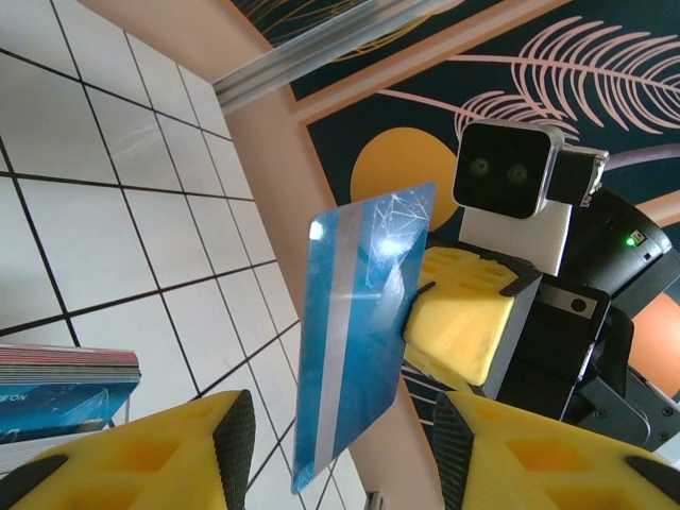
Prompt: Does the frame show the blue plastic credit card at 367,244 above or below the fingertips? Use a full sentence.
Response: The blue plastic credit card at 367,244 appears above the fingertips in the frame.

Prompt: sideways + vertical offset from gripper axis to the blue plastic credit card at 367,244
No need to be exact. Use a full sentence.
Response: For a straight-on approach to the blue plastic credit card at 367,244, shift the end effector 0 inches right and 1 inch up.

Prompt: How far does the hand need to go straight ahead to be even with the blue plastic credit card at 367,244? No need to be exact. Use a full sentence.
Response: Depth-wise, along the approach, the blue plastic credit card at 367,244 lies in front of the fingers by 1 inch.

